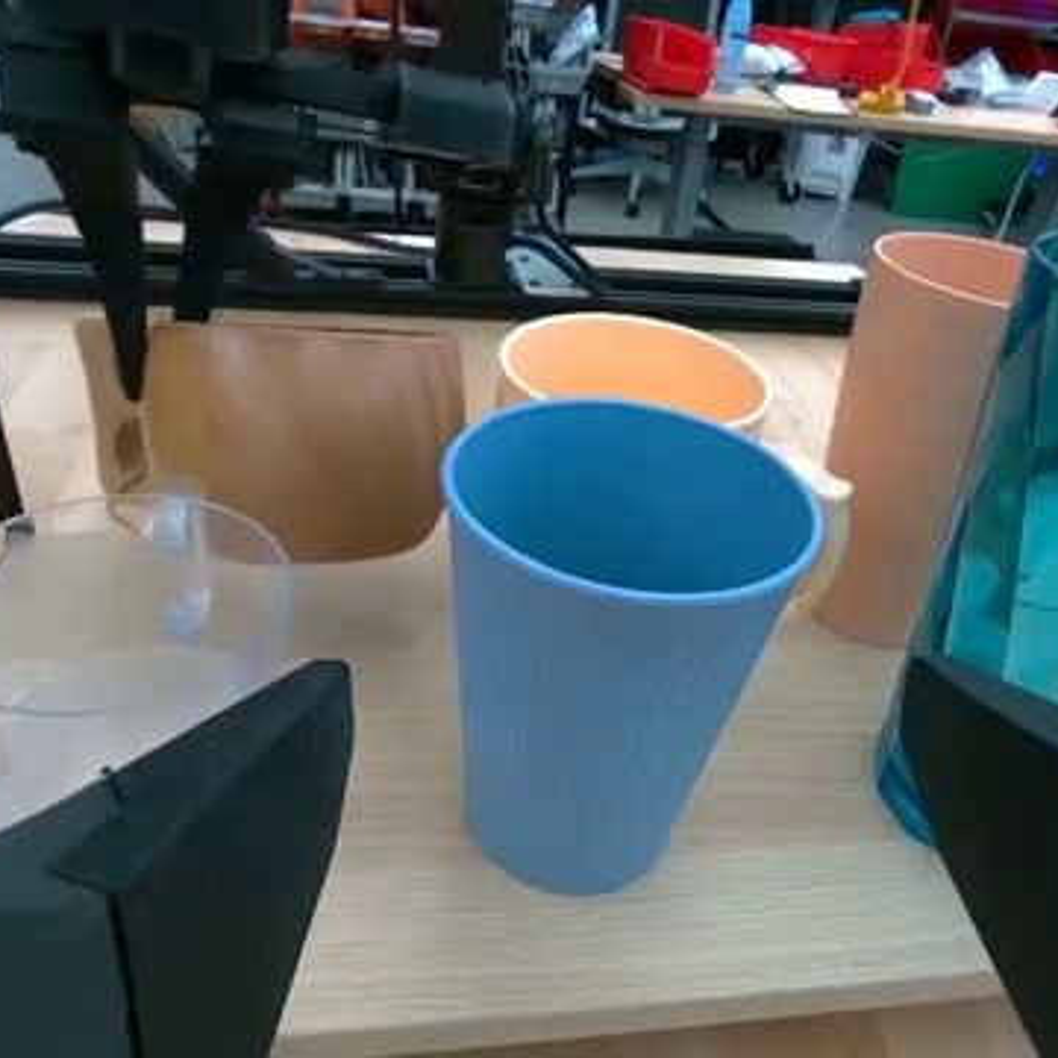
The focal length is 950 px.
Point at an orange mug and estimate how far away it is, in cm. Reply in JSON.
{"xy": [583, 354], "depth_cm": 33.1}
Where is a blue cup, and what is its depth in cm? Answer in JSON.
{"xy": [636, 524], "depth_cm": 24.9}
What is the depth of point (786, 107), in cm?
214.9
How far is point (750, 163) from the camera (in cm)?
414.8
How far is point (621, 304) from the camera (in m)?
0.69
